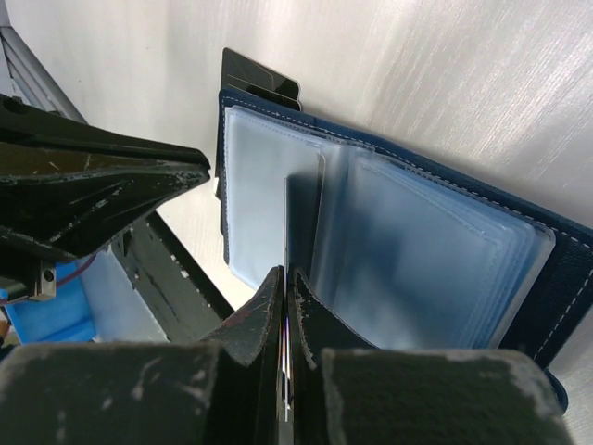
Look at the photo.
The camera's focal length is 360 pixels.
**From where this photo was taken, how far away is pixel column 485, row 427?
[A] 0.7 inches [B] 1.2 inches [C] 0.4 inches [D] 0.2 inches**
B

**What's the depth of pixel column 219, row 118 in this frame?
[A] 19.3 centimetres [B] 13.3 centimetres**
A

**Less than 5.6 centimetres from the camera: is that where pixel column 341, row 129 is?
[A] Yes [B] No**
B

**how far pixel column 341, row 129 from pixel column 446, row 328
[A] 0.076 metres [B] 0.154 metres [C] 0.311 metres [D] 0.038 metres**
A

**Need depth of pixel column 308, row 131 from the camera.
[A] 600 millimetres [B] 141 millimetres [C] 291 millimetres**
B

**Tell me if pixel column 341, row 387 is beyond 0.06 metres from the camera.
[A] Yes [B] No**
B

